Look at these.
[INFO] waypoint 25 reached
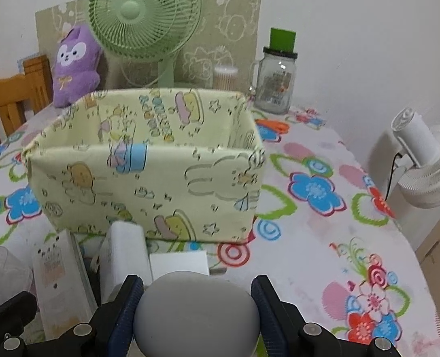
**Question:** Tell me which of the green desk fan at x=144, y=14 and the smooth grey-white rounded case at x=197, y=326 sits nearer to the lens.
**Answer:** the smooth grey-white rounded case

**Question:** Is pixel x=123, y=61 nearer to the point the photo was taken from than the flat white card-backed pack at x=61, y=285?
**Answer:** no

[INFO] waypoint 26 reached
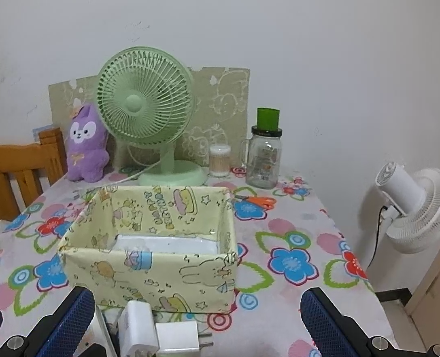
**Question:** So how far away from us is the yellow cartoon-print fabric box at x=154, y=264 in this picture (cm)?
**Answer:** 22.3 cm

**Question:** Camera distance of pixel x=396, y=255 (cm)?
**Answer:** 91.6 cm

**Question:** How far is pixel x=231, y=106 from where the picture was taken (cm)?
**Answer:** 66.3 cm

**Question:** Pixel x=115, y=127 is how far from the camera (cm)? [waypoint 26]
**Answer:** 47.6 cm

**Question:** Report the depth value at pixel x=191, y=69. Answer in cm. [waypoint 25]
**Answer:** 59.7 cm

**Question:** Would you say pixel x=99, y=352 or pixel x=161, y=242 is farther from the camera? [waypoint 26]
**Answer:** pixel x=161, y=242

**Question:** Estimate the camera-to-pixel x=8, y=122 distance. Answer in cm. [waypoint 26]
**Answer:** 62.2 cm

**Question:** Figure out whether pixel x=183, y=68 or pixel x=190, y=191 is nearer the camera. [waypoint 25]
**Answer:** pixel x=190, y=191

